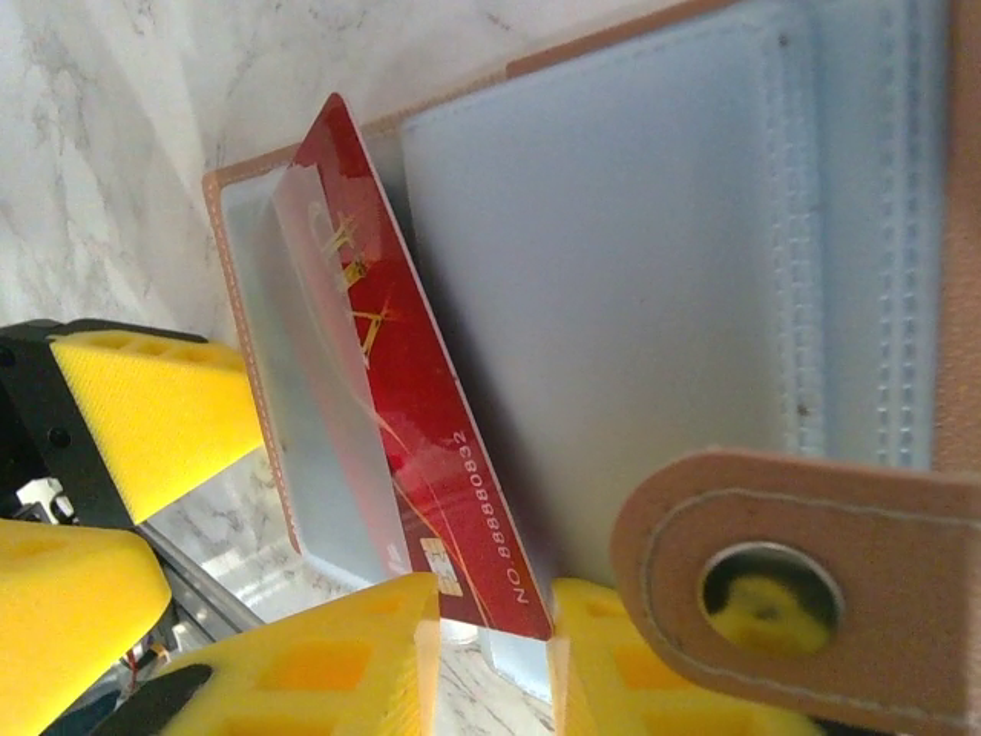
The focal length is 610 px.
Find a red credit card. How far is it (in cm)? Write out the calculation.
Pixel: (365, 299)
Edges: (295, 156), (478, 622)
Apparent size = √((478 - 295)² + (622 - 156)²) = 501 px
Actual size ≈ 8.5 cm
Depth = focal length × actual size / apparent size = 610 × 8.5 / 501 = 10.3 cm
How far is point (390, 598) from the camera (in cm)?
8.1
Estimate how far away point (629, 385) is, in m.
0.07
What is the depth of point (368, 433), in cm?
10.9
